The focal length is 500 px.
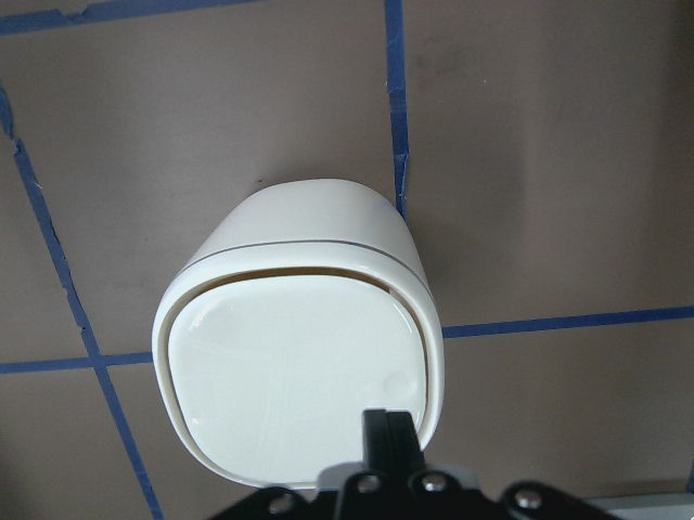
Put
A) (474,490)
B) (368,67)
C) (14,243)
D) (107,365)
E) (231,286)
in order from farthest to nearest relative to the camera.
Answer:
(107,365), (14,243), (368,67), (231,286), (474,490)

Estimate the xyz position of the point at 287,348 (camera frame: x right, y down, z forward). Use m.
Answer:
(-0.028, 0.040, 0.217)

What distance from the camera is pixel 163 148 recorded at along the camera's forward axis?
31.6 centimetres

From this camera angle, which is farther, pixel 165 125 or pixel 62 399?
pixel 62 399

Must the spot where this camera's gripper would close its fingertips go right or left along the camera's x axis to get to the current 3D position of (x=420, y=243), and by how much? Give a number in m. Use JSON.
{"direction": "right", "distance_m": 0.035}

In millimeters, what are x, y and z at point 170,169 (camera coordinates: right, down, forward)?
(-117, -56, 322)

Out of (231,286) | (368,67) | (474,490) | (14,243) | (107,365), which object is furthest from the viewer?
(107,365)

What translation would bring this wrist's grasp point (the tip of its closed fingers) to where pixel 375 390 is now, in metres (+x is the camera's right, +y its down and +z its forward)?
(-0.001, 0.000, 0.066)

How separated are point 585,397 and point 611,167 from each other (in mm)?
186

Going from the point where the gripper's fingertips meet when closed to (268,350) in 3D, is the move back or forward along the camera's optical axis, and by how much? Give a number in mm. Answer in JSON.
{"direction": "forward", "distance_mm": 58}

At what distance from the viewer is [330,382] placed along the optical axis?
0.736 feet

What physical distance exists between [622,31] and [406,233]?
0.556 feet

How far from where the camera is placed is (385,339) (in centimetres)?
21.4

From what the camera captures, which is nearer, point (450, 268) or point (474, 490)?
point (474, 490)

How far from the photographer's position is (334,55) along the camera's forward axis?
0.292 meters

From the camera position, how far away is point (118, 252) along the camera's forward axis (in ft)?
1.140

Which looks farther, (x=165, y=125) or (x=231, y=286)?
(x=165, y=125)

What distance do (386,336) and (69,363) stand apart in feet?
0.968

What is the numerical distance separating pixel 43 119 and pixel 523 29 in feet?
0.960

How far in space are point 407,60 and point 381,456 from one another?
23.5 centimetres

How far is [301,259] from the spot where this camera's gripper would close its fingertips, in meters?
0.078

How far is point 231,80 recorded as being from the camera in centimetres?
29.8

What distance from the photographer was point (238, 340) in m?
0.215

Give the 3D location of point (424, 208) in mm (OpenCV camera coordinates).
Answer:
(47, -32, 331)

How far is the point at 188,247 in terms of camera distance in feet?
1.132

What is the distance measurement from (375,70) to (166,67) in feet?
0.405

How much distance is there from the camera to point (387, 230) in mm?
245
